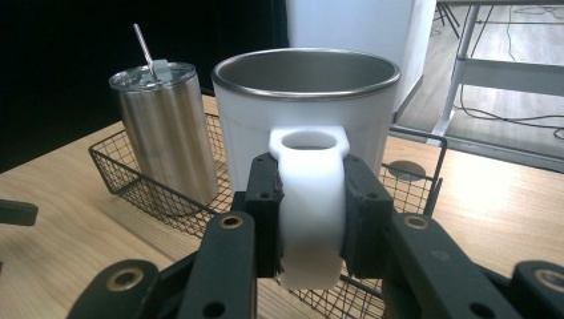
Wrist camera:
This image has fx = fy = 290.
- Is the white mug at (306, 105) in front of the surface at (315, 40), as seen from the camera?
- yes
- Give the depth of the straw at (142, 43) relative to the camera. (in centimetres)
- 30.2 centimetres
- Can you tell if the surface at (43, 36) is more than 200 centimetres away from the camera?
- no
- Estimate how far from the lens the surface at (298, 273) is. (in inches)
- 3.3 inches
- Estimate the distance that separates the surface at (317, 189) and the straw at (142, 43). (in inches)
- 11.9 inches
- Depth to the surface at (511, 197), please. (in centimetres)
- 34.8 centimetres
